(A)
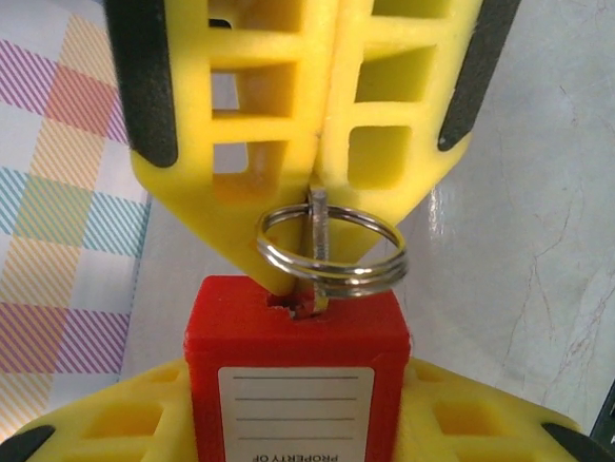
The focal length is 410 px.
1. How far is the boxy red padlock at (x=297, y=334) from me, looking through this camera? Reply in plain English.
Somewhere near 6.6 cm.
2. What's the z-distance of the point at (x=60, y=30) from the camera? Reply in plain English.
It's 60.3 cm away.
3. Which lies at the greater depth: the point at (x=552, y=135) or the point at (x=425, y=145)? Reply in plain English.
The point at (x=552, y=135) is more distant.
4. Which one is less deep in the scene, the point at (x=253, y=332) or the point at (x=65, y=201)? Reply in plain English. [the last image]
The point at (x=253, y=332) is closer.
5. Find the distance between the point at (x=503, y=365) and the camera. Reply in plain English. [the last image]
Maybe 22.8 cm.
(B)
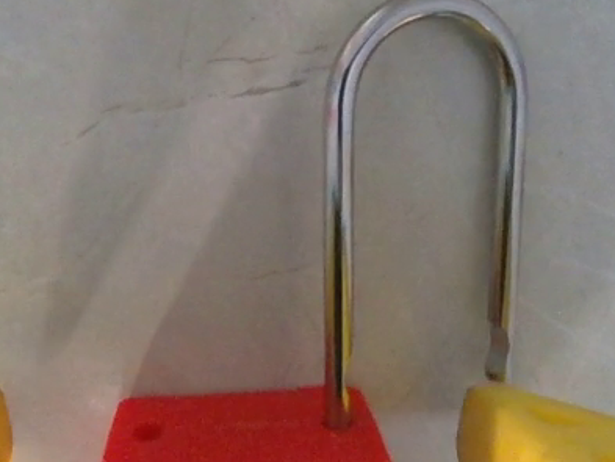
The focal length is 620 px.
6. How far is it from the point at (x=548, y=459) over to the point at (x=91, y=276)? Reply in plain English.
My estimate is 6.4 cm.
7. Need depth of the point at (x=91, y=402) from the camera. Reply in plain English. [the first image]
6.9 cm from the camera.
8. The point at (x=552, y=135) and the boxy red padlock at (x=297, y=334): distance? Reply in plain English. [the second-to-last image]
The distance is about 23.1 cm.
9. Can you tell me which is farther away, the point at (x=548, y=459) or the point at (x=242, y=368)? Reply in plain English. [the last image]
the point at (x=242, y=368)
